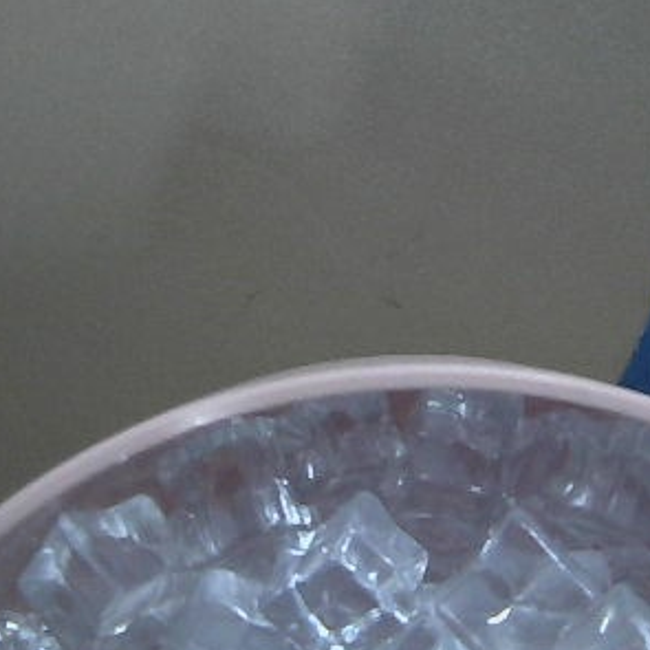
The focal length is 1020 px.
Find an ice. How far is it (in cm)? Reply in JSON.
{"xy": [349, 589], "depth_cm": 19.5}
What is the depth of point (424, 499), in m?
0.20
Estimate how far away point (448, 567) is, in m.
0.20
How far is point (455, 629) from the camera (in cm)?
18.9
